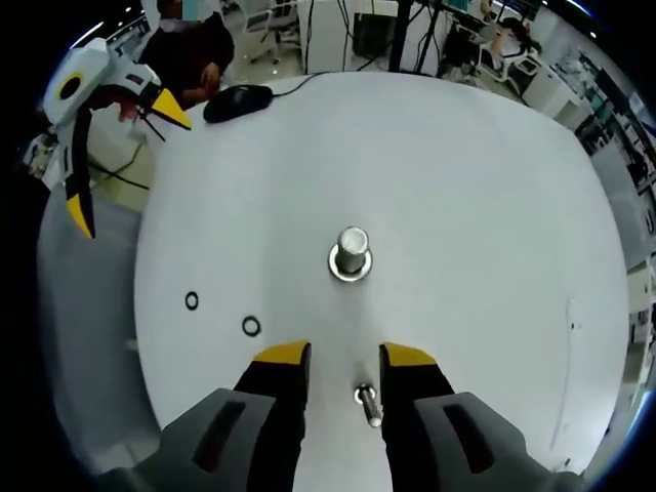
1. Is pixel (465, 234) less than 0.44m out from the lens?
yep
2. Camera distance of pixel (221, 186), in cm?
Roughly 21.6cm from the viewpoint.
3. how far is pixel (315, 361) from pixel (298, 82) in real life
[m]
Estimated: 0.383m.
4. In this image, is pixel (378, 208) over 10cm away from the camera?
yep
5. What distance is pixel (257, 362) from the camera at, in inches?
It's about 3.3in away.
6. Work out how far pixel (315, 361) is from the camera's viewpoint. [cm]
I'd estimate 16.7cm.
